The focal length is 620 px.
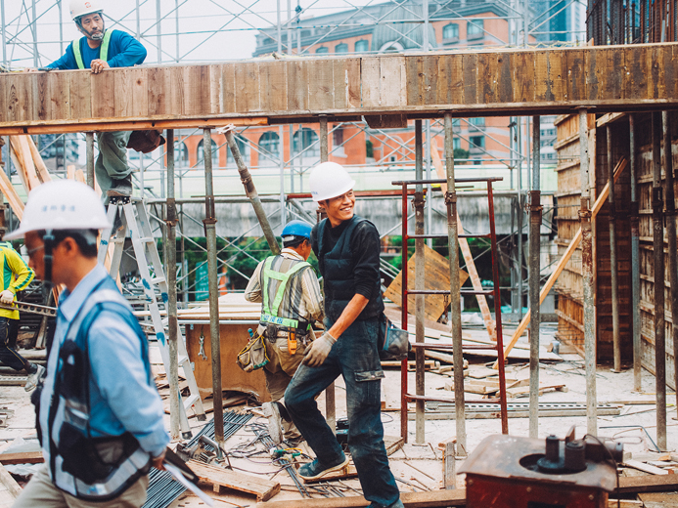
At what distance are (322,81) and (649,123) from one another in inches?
199

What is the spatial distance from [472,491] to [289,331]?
2.52 m

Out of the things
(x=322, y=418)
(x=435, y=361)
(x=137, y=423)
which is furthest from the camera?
(x=435, y=361)

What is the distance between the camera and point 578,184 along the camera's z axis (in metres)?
9.81

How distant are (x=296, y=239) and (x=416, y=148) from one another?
1.34m

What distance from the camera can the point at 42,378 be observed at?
2.59 m

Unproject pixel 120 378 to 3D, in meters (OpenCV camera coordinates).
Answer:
(-0.76, 0.43, 2.15)

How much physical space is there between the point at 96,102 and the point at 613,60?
4.09 m

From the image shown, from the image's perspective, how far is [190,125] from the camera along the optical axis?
16.6ft

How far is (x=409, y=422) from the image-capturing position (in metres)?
6.26

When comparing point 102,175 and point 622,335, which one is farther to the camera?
point 622,335

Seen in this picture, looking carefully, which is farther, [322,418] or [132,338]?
[322,418]

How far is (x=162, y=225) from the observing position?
44.2ft

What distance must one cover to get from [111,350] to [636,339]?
6.59m

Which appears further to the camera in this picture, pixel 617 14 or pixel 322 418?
pixel 617 14

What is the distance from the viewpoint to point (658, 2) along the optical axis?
6581 millimetres

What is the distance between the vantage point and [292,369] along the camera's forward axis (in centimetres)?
528

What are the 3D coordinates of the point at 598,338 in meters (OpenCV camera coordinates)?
(3.62, 1.18, 8.64)

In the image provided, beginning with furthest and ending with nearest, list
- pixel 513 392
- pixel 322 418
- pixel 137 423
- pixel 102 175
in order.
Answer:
pixel 513 392 → pixel 102 175 → pixel 322 418 → pixel 137 423

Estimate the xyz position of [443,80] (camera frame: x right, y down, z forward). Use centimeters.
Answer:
(82, -136, 486)

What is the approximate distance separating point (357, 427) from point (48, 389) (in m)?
2.08

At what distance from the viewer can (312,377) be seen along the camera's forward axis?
166 inches

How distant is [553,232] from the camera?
15137 millimetres
